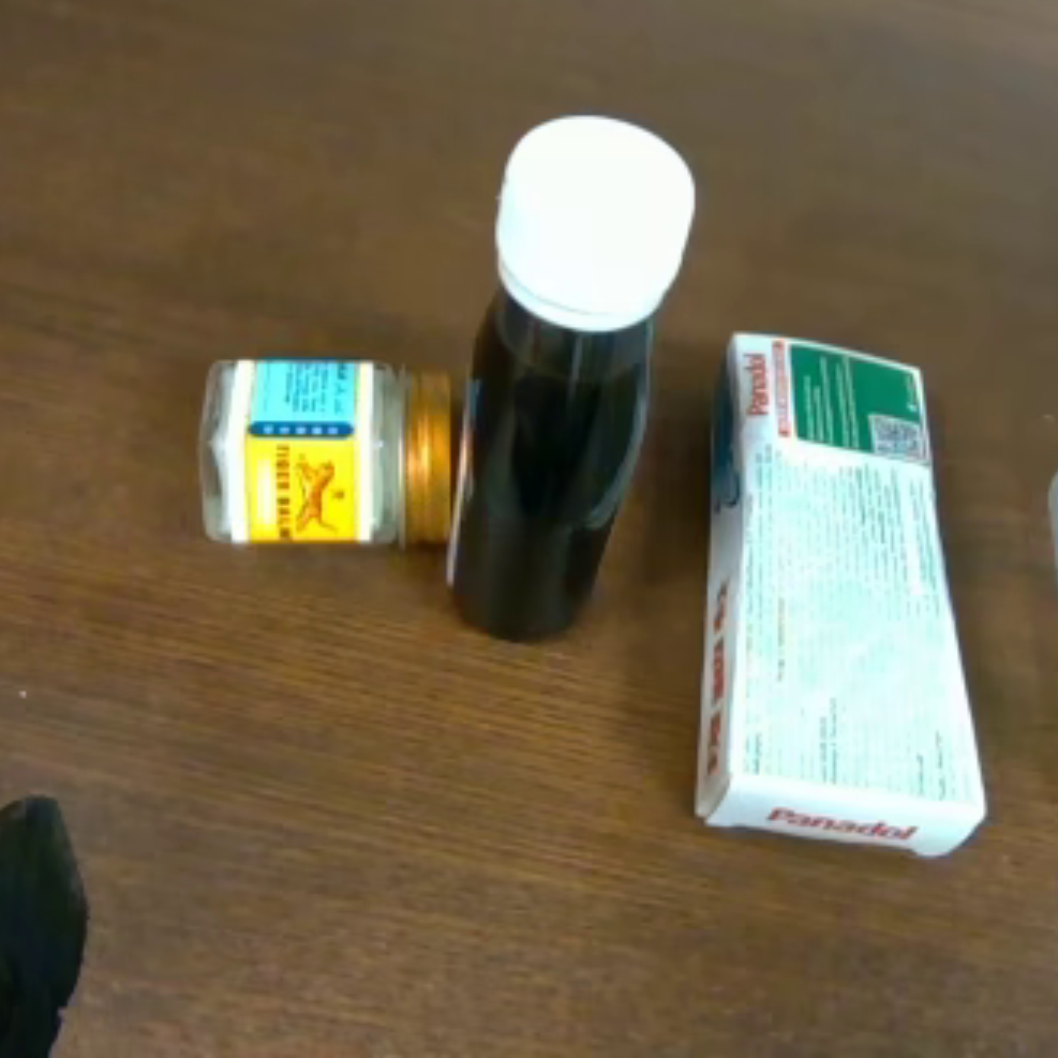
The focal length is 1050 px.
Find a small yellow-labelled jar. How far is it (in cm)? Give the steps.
Pixel: (323, 429)
Opposite edges: (324, 540), (328, 360)
Size in pixels = √((328 − 324)² + (540 − 360)²) = 180 px
Physical size ≈ 3.8 cm
Distance = focal length × physical size ÷ size in pixels = 1050 × 3.8 ÷ 180 = 22.2 cm
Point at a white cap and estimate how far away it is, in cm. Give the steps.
Pixel: (596, 200)
Opposite edges: (576, 329), (611, 120)
Size in pixels = √((611 − 576)² + (329 − 120)²) = 212 px
Physical size ≈ 3.4 cm
Distance = focal length × physical size ÷ size in pixels = 1050 × 3.4 ÷ 212 = 16.8 cm
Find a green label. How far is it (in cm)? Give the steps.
Pixel: (853, 393)
Opposite edges: (793, 390), (926, 418)
Size in pixels = √((926 − 793)² + (418 − 390)²) = 136 px
Physical size ≈ 3.4 cm
Distance = focal length × physical size ÷ size in pixels = 1050 × 3.4 ÷ 136 = 26.2 cm
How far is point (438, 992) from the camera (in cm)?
18.9
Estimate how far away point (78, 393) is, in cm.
25.5
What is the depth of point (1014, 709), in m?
0.247
